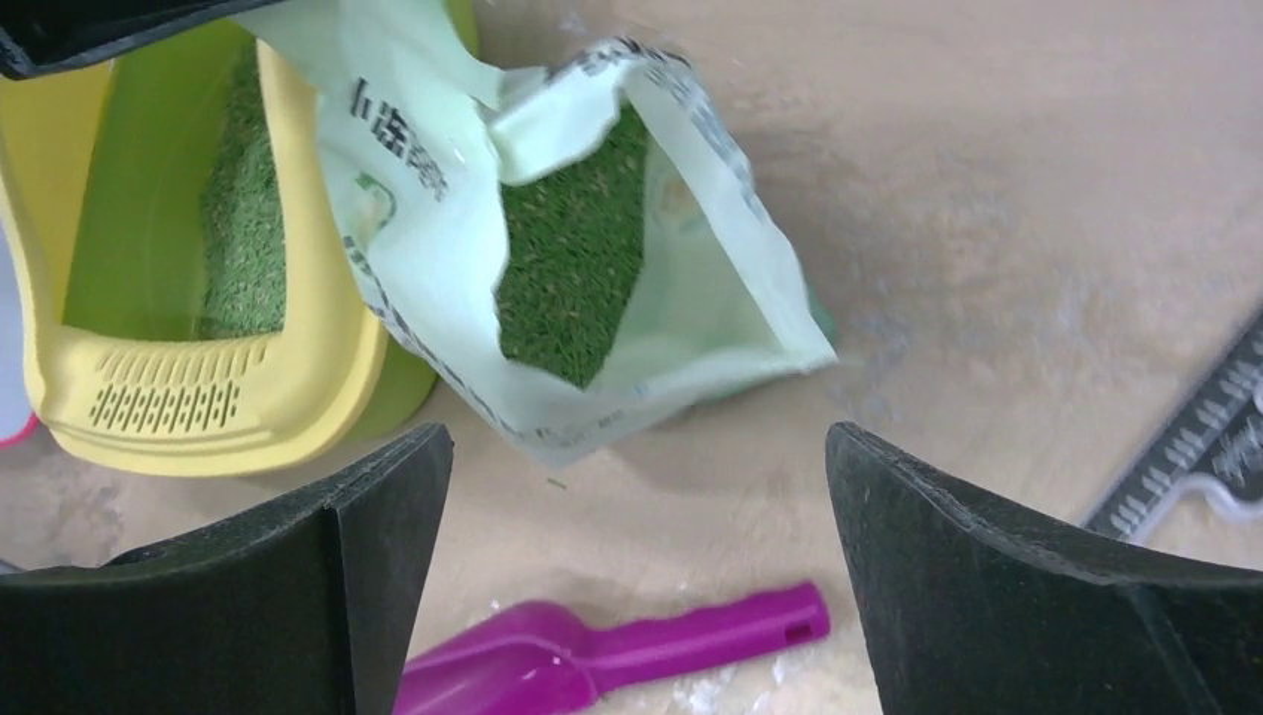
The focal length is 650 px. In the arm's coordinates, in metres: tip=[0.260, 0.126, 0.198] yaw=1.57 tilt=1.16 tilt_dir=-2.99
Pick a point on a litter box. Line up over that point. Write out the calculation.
Litter box: pixel (164, 402)
Where the gripper would land: (770, 483)
Error right in the image ≈ -0.314 m
Error up in the image ≈ 0.046 m
Image right, in the arm's axes = (cos(yaw), sin(yaw)) = (cos(1.57), sin(1.57)) = (0.001, 1.000)
Image up, in the arm's axes = (-sin(yaw), cos(yaw)) = (-1.000, 0.001)
Move = error right * image right + error up * image up = -0.314 * (0.001, 1.000) + 0.046 * (-1.000, 0.001) = (-0.046, -0.314) m
Target = tip + move = (0.260, 0.126) + (-0.046, -0.314) = (0.214, -0.188) m
Distance to move = sqrt((-0.046)^2 + (-0.314)^2) = 0.317 m
Lined up to begin with (within 0.02 m)? 0.317 >= 0.02, so no
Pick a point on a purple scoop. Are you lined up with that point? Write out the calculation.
Purple scoop: pixel (532, 663)
Where the gripper would land: (770, 483)
Error right in the image ≈ -0.106 m
Error up in the image ≈ -0.082 m
Image right, in the arm's axes = (cos(yaw), sin(yaw)) = (cos(1.57), sin(1.57)) = (0.001, 1.000)
Image up, in the arm's axes = (-sin(yaw), cos(yaw)) = (-1.000, 0.001)
Move = error right * image right + error up * image up = -0.106 * (0.001, 1.000) + (-0.082) * (-1.000, 0.001) = (0.082, -0.106) m
Target = tip + move = (0.260, 0.126) + (0.082, -0.106) = (0.342, 0.020) m
Distance to move = sqrt(0.082^2 + (-0.106)^2) = 0.134 m
Lined up (within 0.02 m)? 0.134 >= 0.02, so no
